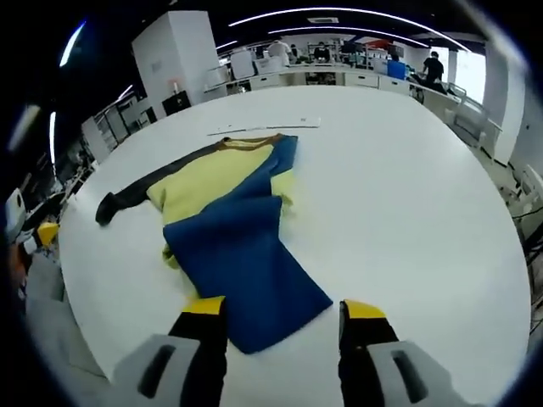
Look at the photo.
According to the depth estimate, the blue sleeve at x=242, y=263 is 0.141 m from the camera.
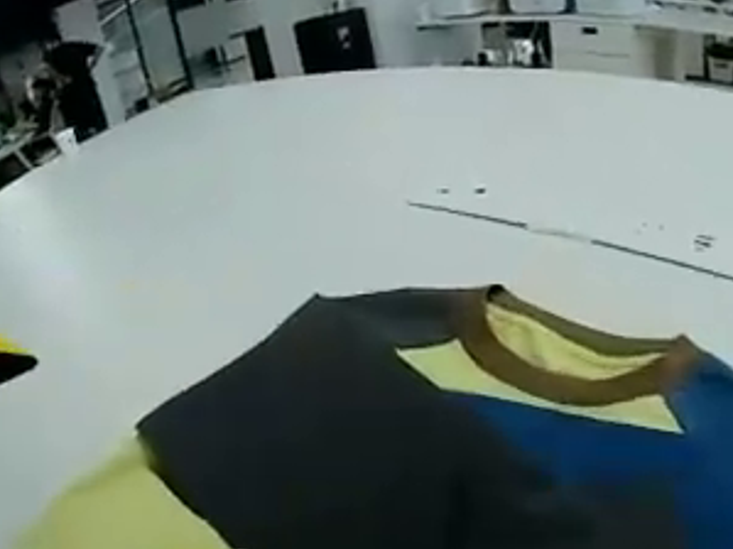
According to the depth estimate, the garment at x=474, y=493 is 0.197 m from the camera.
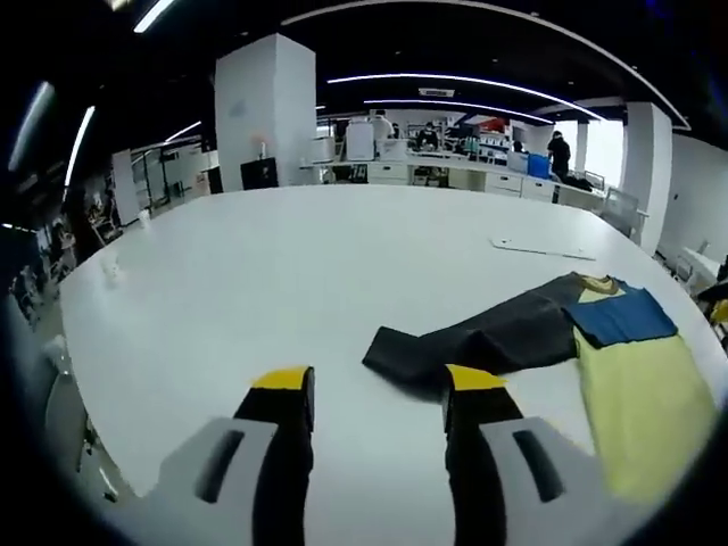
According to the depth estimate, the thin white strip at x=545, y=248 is 0.456 m from the camera.
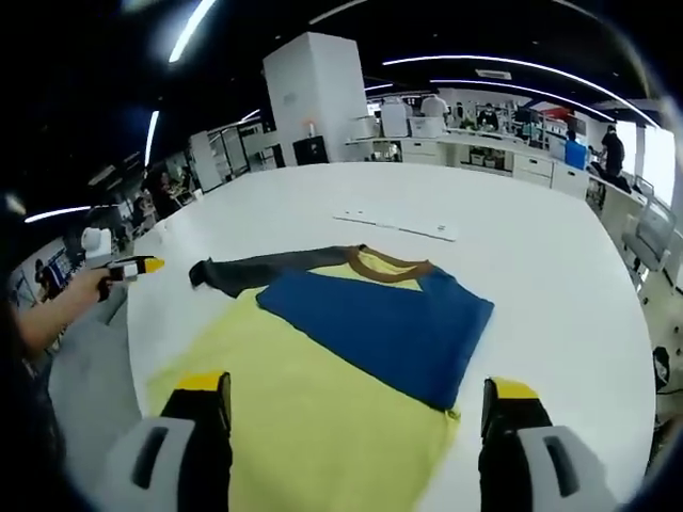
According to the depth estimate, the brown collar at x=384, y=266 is 0.351 m from the camera.
